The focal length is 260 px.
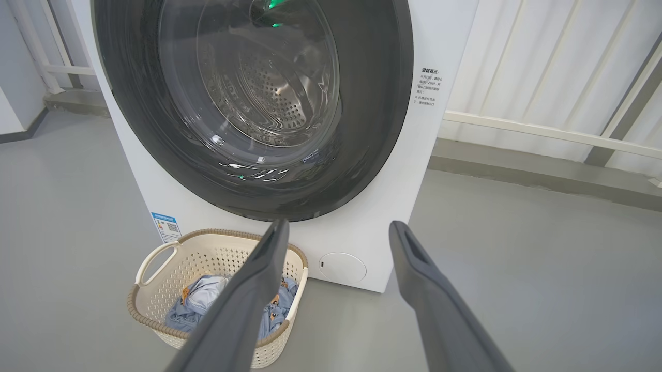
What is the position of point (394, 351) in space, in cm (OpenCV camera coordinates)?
(12.6, 32.4, 48.9)

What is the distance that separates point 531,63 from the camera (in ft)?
3.211

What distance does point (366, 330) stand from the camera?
0.521 metres

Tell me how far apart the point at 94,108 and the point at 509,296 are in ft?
6.563

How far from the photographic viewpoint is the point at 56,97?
1.378 meters

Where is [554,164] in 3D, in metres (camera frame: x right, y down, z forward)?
(1.064, -0.096, 1.172)

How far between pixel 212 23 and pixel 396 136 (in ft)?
1.063

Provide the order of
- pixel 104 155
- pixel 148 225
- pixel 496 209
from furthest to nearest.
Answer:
1. pixel 104 155
2. pixel 496 209
3. pixel 148 225

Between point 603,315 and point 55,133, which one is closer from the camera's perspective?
point 603,315

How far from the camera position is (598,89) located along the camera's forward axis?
3.184ft

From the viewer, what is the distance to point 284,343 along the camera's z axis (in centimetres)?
42.6

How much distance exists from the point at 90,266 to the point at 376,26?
31.82 inches

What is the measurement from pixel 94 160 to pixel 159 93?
0.920 m

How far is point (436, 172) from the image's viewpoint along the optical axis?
1.132m

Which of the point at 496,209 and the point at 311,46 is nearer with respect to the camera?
the point at 311,46

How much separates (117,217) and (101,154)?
51.6cm

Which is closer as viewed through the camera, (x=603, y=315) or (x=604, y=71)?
(x=603, y=315)

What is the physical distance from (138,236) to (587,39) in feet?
5.439

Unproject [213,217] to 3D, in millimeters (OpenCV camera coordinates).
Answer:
(-251, 71, 550)

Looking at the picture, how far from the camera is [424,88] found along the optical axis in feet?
1.088

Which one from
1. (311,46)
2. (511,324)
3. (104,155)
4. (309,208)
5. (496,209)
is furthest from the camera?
(104,155)

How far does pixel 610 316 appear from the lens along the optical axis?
0.567 m

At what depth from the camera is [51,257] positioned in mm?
615
